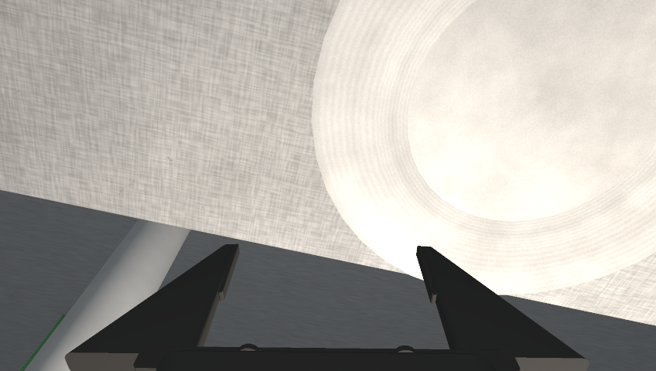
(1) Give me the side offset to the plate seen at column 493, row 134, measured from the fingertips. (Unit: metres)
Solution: right: 0.099 metres
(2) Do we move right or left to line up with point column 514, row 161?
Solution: right
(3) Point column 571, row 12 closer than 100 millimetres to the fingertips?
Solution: no
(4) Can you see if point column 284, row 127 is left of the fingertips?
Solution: yes
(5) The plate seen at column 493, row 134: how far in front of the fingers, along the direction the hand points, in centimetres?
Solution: approx. 11.8 centimetres
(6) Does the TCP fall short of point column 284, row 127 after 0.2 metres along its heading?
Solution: no
